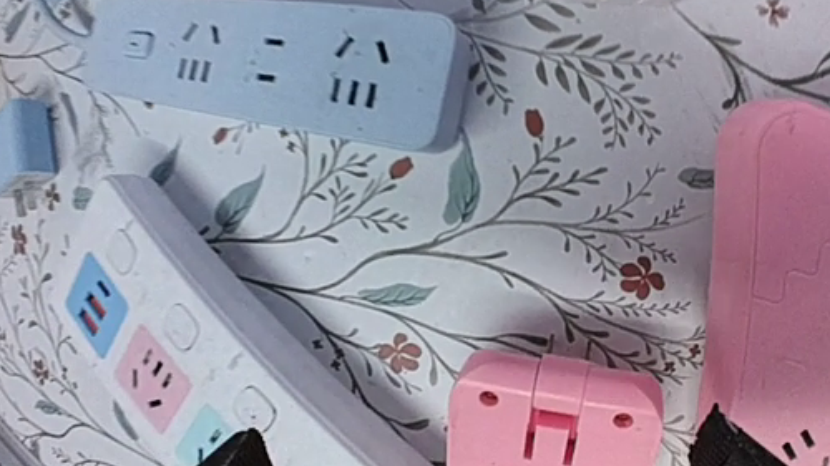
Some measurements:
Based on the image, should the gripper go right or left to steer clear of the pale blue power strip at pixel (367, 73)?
Right.
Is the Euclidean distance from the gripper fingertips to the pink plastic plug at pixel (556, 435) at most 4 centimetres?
No.
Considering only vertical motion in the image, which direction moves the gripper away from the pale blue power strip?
Down.
